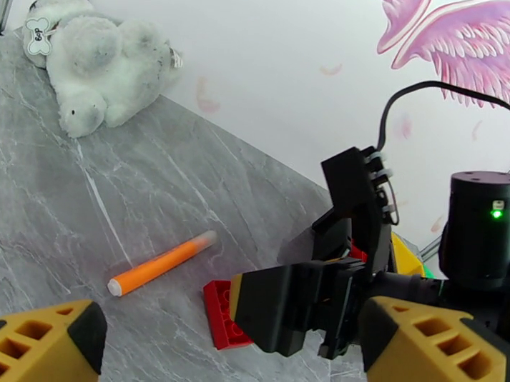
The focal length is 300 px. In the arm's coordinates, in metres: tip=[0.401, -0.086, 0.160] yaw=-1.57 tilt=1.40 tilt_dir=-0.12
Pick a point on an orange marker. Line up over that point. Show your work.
Orange marker: pixel (139, 275)
Where the gripper would land: (116, 370)
Offset right in the picture ≈ 0.002 m
Offset up in the picture ≈ 0.084 m
Picture right, in the arm's axes = (cos(yaw), sin(yaw)) = (cos(-1.57), sin(-1.57)) = (0.001, -1.000)
Picture up, in the arm's axes = (-sin(yaw), cos(yaw)) = (1.000, 0.001)
Move = offset right · picture right + offset up · picture up = 0.002 · (0.001, -1.000) + 0.084 · (1.000, 0.001) = (0.084, -0.002) m
Target = tip + move = (0.401, -0.086) + (0.084, -0.002) = (0.485, -0.088) m
Distance to move = √(0.084² + (-0.002)²) = 0.084 m
Lined up before moving (within 0.02 m)? 0.084 ≥ 0.02, so no
